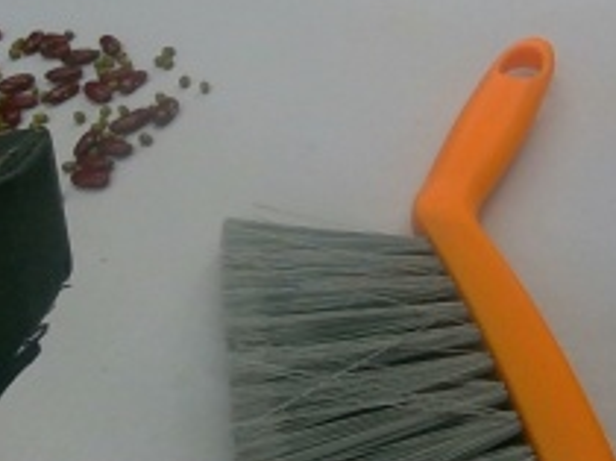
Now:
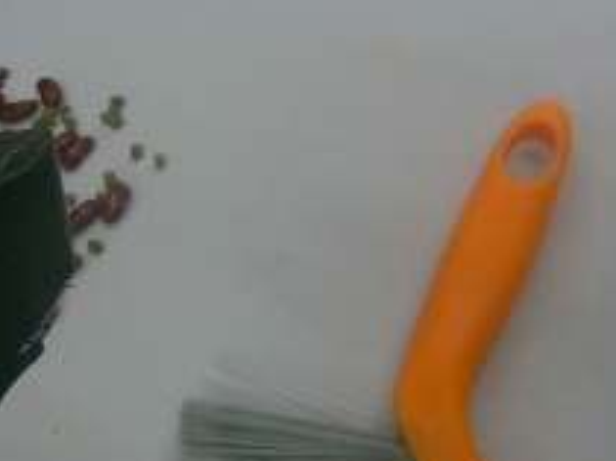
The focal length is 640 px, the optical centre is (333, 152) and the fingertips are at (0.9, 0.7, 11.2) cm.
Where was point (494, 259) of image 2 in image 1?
[496, 120]
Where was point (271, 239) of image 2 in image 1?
[301, 133]
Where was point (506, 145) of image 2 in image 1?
[502, 62]
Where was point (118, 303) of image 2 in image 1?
[165, 176]
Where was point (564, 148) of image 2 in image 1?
[551, 60]
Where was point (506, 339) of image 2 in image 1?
[508, 186]
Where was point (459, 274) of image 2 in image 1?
[466, 130]
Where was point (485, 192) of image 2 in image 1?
[486, 82]
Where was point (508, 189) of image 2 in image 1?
[506, 83]
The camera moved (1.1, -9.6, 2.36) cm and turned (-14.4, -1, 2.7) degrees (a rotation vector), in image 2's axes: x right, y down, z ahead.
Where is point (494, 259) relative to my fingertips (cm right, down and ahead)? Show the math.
Match in image 1: (496, 120)
Lens distortion: small
Corrected for the turn = (496, 120) rotated by (14.4, 1, -2.7) degrees = (510, -56)
Parallax in y = -56 − 259 = -315 px
Pixels from centre = -56 − 152 = -208 px
Depth = (focal length × move down − pixels from centre × move ahead) ÷ parallax = (640 × (-9.6) − (-208) × 2.36) ÷ (-315) = (-6144 − (-490.88)) ÷ (-315) = -5653.12 ÷ (-315) = 17.9 cm
Right of the camera = (x − centre x) × depth ÷ focal length = (494 − 333) × 17.9 ÷ 640 = 4.5 cm
Down from the camera = (y − centre y) × depth ÷ focal length = (259 − 152) × 17.9 ÷ 640 = 3.0 cm
From the fingertips = (right, down, depth) − fingertips = (4.5, 3.0, 17.9) − (0.9, 0.7, 11.2) = (3.6, 2.3, 6.7) cm
Between the fingers? no
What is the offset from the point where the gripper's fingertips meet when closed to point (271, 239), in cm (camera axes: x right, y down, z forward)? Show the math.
Match in image 1: (301, 133)
Lens distortion: small
Corrected for the turn = (301, 133) rotated by (14.4, 1, -2.7) degrees = (306, -31)
Parallax in y = -31 − 239 = -270 px
Pixels from centre = -31 − 152 = -183 px
Depth = (focal length × move down − pixels from centre × move ahead) ÷ parallax = (640 × (-9.6) − (-183) × 2.36) ÷ (-270) = (-6144 − (-431.88)) ÷ (-270) = -5712.12 ÷ (-270) = 21.2 cm
Right of the camera = (x − centre x) × depth ÷ focal length = (271 − 333) × 21.2 ÷ 640 = -2.1 cm
Down from the camera = (y − centre y) × depth ÷ focal length = (239 − 152) × 21.2 ÷ 640 = 2.9 cm
From the fingertips = (right, down, depth) − fingertips = (-2.1, 2.9, 21.2) − (0.9, 0.7, 11.2) = (-3.0, 2.2, 10.0) cm
Between the fingers? no
